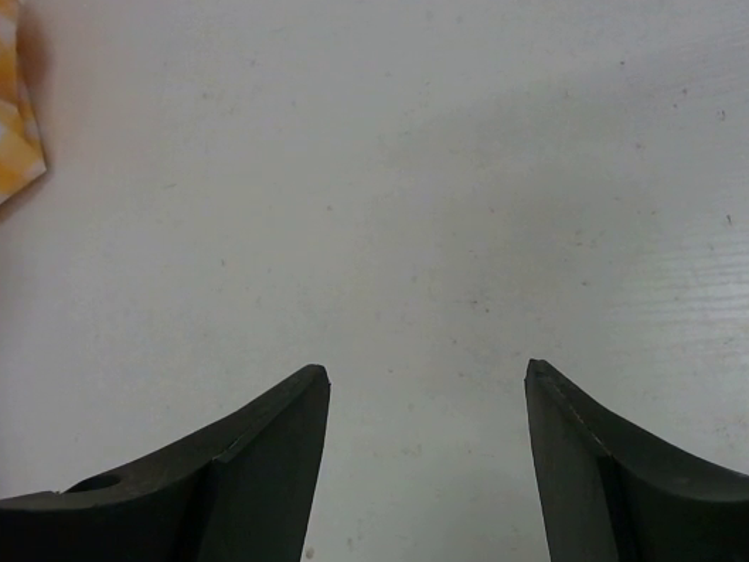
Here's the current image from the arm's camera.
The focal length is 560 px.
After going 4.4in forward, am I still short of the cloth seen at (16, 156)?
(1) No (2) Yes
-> 2
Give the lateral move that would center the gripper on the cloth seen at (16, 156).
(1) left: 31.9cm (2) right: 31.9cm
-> 1
